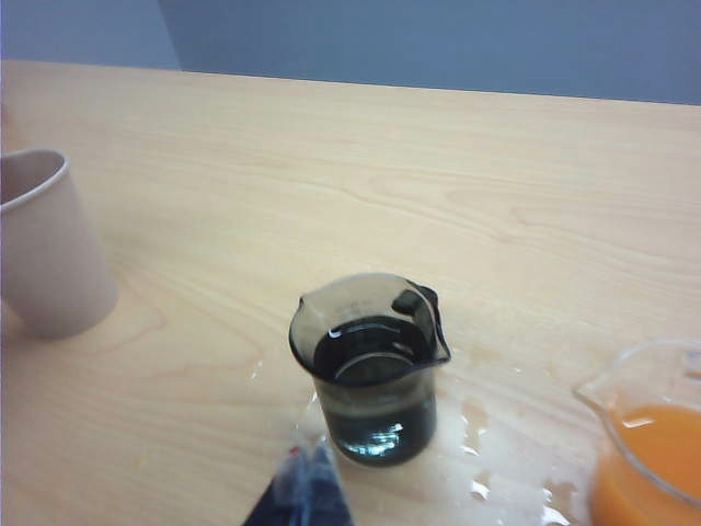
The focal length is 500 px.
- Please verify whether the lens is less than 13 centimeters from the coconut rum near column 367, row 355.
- no
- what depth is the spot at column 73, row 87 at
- 70.4 centimeters
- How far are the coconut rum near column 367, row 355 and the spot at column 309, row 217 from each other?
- 17.0 centimeters
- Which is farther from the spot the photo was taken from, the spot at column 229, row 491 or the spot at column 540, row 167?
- the spot at column 540, row 167
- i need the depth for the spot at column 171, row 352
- 27.9 centimeters
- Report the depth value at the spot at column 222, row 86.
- 62.4 centimeters
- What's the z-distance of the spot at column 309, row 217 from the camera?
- 36.7 centimeters
